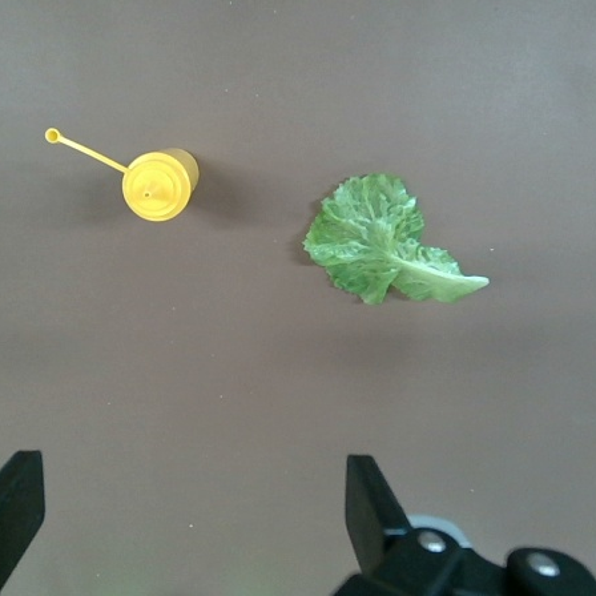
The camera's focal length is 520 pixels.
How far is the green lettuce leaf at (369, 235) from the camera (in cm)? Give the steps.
Real span ≈ 14.1 cm
Opposite edges: (332, 193), (426, 299)
Span in the image = sqrt((426 - 332)^2 + (299 - 193)^2) = 142 px
Depth = focal length * real span / span in the image = 520 * 14.1 / 142 = 51.6 cm
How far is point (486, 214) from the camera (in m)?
0.504
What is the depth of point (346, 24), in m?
0.458
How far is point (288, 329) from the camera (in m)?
0.535
